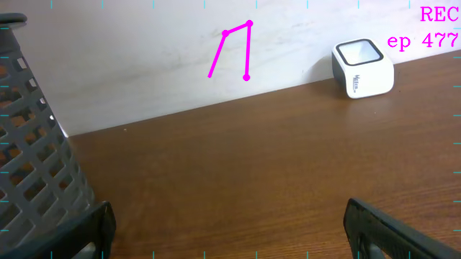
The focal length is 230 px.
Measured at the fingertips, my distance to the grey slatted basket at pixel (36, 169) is 26 cm.
